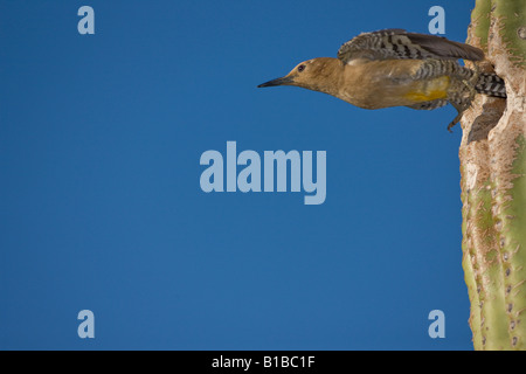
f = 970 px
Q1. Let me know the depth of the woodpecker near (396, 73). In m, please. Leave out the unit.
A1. 0.864

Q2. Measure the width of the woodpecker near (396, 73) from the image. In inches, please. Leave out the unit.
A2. 2.7

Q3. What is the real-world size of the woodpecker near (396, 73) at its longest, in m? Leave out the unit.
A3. 0.215

